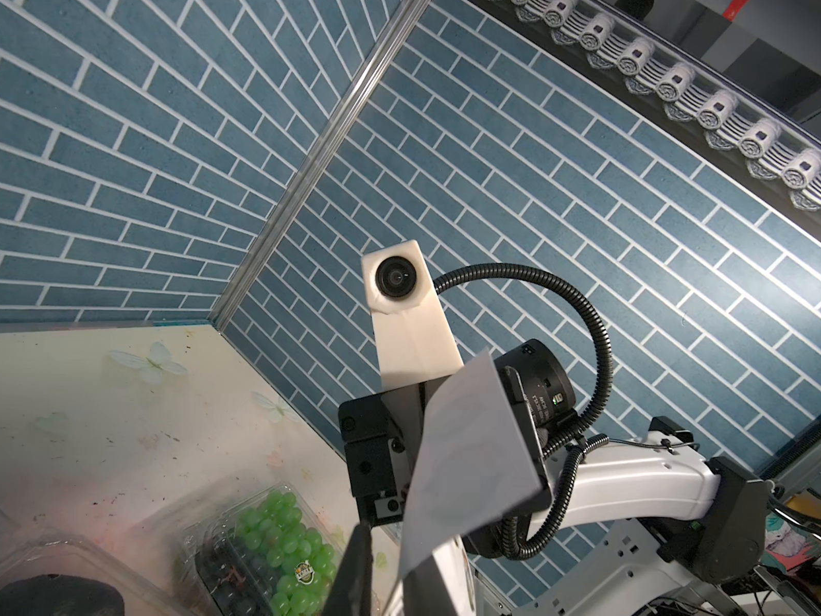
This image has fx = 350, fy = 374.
**What is the Euclidean distance from the gripper fingertips to the mixed grape box near (272, 539)?
A: 5.4cm B: 3.0cm C: 1.7cm**
B

**What's the remaining forward stroke to the round sticker near (300, 572)?
A: 28.8cm B: 56.0cm C: 14.8cm**
C

**Relative to the TCP, is the round sticker near (300, 572) off to the right?
A: No B: Yes**
A

